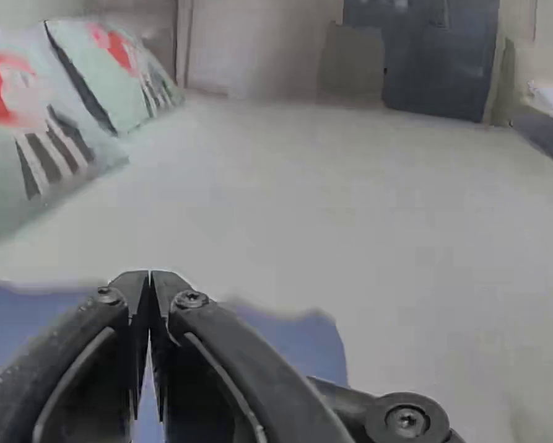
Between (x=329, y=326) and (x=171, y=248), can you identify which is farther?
(x=171, y=248)

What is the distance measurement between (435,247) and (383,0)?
101.01 inches

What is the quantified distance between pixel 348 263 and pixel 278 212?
0.165 meters

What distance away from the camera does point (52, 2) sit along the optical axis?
915 mm

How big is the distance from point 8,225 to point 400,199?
72.2 cm

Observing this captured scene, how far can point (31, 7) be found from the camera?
812 mm

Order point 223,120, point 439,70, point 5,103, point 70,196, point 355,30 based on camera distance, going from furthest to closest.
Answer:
point 439,70
point 355,30
point 223,120
point 70,196
point 5,103

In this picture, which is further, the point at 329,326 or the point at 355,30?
the point at 355,30

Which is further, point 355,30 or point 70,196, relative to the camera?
point 355,30

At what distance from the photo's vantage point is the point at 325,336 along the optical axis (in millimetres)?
416

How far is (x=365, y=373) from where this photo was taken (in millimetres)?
379

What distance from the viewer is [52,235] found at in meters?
0.461

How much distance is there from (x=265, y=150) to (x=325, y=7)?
7.161 feet

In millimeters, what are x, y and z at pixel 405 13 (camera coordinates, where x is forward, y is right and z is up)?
(2454, 1164, 1534)

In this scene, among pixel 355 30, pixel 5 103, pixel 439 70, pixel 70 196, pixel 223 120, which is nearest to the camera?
pixel 5 103

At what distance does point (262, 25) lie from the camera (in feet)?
8.245

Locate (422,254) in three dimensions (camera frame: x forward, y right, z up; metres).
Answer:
(0.580, 0.246, -0.064)

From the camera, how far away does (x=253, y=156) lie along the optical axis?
835 mm

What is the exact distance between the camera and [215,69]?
2.698 meters

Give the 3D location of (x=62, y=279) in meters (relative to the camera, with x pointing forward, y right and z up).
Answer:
(0.398, -0.266, -0.089)

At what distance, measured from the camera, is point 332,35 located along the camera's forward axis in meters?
1.874

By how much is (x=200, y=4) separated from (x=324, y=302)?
9.047 ft

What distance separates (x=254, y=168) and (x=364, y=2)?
2388mm
